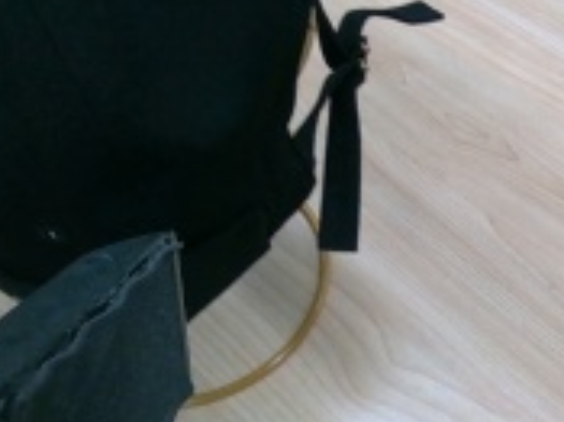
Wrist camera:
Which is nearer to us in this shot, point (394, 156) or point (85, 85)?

point (85, 85)

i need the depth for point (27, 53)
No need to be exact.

0.20 meters

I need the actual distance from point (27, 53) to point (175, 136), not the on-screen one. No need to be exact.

0.04 meters

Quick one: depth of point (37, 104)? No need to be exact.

0.20 meters

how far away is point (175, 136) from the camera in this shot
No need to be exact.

0.21 meters

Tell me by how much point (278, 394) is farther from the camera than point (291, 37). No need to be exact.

0.13 meters

